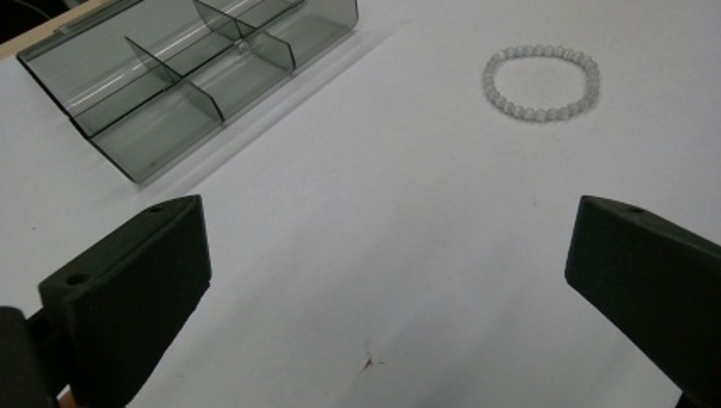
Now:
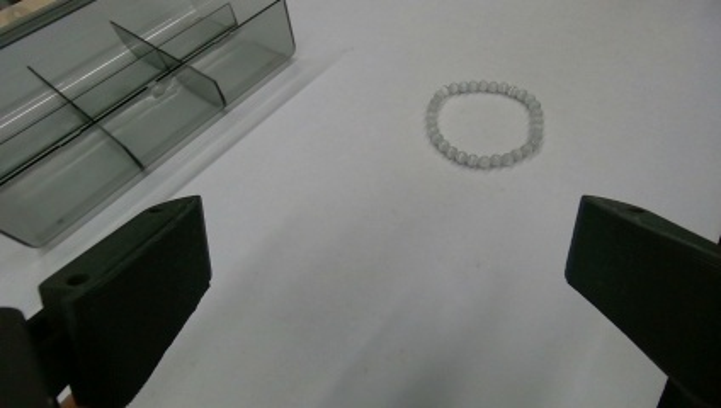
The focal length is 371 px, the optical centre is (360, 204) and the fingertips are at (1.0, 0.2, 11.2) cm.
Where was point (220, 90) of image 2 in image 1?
[292, 54]
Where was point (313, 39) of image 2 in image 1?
[373, 13]
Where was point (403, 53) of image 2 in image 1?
[460, 23]
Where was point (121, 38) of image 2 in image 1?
[200, 14]
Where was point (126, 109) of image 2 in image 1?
[214, 66]
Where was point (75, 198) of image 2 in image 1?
[166, 143]
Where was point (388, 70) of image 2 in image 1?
[445, 38]
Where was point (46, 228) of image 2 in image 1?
[142, 168]
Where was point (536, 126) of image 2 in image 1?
[592, 83]
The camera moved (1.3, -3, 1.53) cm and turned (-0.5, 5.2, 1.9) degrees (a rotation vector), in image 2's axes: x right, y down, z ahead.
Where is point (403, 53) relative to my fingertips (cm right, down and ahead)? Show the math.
Match in image 1: (460, 23)
Lens distortion: small
With the camera's turn undone = (460, 23) rotated by (0.5, -5.2, -1.9) degrees = (419, 20)
Disparity in y = 20 − 53 = -33 px
Pixels from centre = 20 − 204 = -184 px
Depth = (focal length × move down − pixels from centre × move ahead) / disparity = (371 × (-3) − (-184) × 1.53) / (-33) = (-1113 − (-281.52)) / (-33) = -831.48 / (-33) = 25.2 cm
Right of the camera = (x − centre x) × depth / focal length = (403 − 360) × 25.2 / 371 = 2.9 cm
Down from the camera = (y − centre y) × depth / focal length = (53 − 204) × 25.2 / 371 = -10.3 cm
From the fingertips = (right, down, depth) − fingertips = (2.9, -10.3, 25.2) − (1.0, 0.2, 11.2) = (1.9, -10.5, 14.0) cm
Would closing now pinch that exact spot? no
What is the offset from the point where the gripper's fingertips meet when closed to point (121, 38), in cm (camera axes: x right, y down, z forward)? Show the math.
Match in image 1: (200, 14)
Lens distortion: small
With the camera's turn undone = (200, 14) rotated by (0.5, -5.2, -1.9) degrees = (151, 7)
Disparity in y = 7 − 38 = -31 px
Pixels from centre = 7 − 204 = -197 px
Depth = (focal length × move down − pixels from centre × move ahead) / disparity = (371 × (-3) − (-197) × 1.53) / (-31) = (-1113 − (-301.41)) / (-31) = -811.59 / (-31) = 26.2 cm
Right of the camera ≈ -17.2 cm
Down from the camera ≈ -11.9 cm
From the fingertips = (right, down, depth) − fingertips = (-17.2, -11.9, 26.2) − (1.0, 0.2, 11.2) = (-18.2, -12.1, 15.0) cm
Would closing now pinch that exact spot? no
